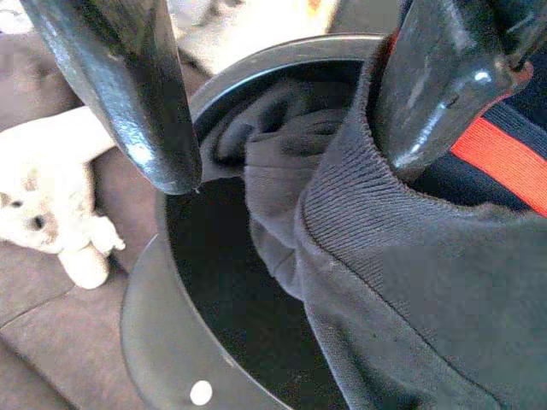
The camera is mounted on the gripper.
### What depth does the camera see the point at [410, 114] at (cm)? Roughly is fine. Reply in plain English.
The camera is separated from the point at [410, 114] by 7 cm.

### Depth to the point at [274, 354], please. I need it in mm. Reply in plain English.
In camera coordinates, the point at [274, 354] has a depth of 296 mm.

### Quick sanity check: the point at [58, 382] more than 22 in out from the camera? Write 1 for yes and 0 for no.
1

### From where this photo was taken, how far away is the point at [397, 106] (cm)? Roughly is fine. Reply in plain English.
From where the picture was taken, the point at [397, 106] is about 7 cm away.

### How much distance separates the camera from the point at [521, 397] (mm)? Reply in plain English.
The estimated depth of the point at [521, 397] from the camera is 108 mm.

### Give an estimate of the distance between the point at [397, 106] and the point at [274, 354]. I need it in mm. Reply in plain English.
Measured in 3D, the distance from the point at [397, 106] to the point at [274, 354] is 270 mm.

